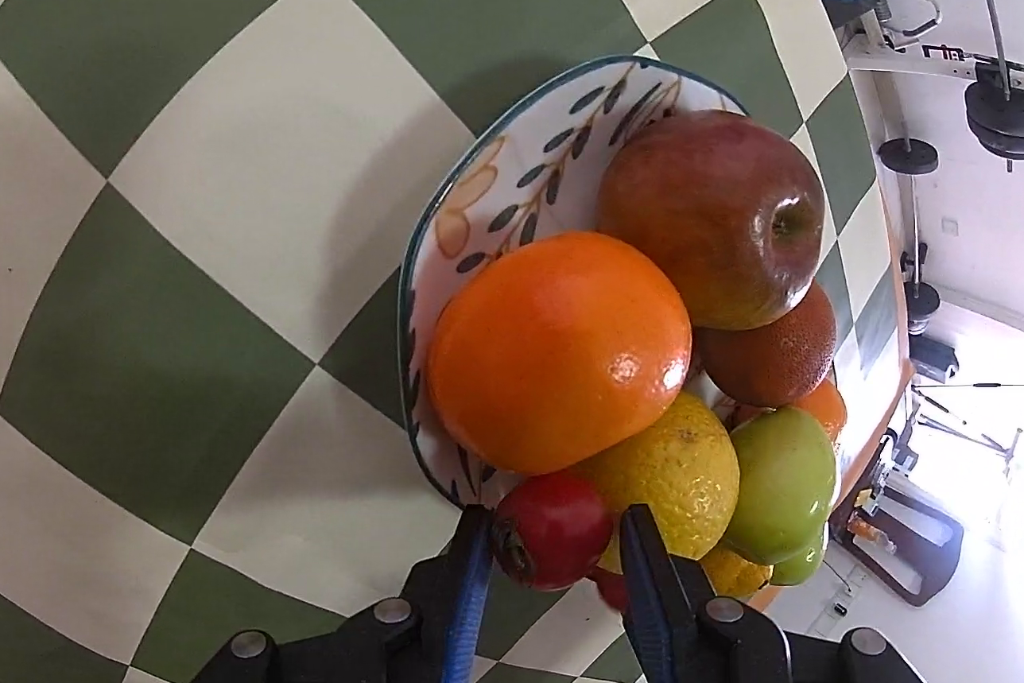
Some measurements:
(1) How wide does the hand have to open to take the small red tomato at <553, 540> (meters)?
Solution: Roughly 0.029 meters.
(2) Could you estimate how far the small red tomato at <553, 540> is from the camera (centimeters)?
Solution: Roughly 10.6 centimeters.
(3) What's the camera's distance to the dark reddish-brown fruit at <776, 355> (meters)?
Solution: Roughly 0.149 meters.
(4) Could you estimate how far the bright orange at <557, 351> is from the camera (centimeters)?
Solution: Roughly 9.2 centimeters.
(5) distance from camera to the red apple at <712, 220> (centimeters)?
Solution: Roughly 10.2 centimeters.
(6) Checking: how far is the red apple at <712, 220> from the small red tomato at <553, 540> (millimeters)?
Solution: Roughly 81 millimeters.
